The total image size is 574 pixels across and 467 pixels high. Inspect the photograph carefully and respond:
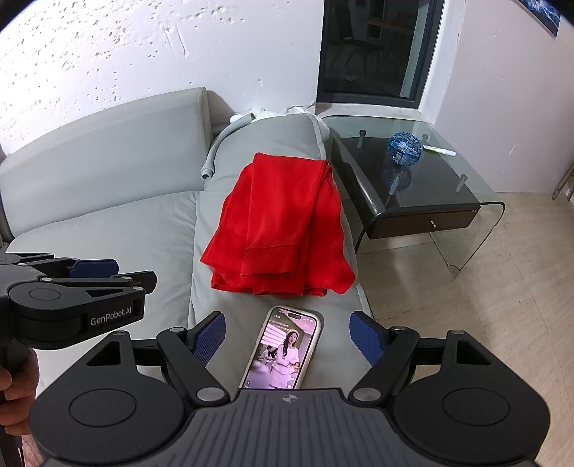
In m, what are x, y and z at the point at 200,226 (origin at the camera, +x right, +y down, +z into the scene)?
(-0.206, -0.054, 0.575)

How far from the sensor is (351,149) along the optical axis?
741 millimetres

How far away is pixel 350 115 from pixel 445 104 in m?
0.42

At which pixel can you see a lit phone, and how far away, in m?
(283, 348), 0.363 m

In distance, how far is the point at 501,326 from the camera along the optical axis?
0.81 metres

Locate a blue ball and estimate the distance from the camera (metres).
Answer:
[404,148], 0.602 metres

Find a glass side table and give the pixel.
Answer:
[448, 201]

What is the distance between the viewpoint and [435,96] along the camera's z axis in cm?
83.3

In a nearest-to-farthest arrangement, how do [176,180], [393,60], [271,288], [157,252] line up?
[271,288] < [157,252] < [176,180] < [393,60]

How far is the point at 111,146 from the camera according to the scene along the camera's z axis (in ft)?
1.90

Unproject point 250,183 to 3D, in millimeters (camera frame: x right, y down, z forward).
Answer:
(-79, -128, 487)

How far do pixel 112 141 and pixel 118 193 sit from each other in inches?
6.11

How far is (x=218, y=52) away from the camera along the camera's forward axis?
580mm

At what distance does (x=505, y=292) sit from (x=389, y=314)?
623 mm

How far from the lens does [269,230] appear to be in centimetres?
42.5

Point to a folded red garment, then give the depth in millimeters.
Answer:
(283,226), 421 millimeters

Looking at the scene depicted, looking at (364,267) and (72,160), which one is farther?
(364,267)

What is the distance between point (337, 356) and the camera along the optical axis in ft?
1.16

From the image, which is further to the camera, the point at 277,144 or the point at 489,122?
the point at 489,122

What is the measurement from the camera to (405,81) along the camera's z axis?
0.89 m

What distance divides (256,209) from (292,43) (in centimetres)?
55.3
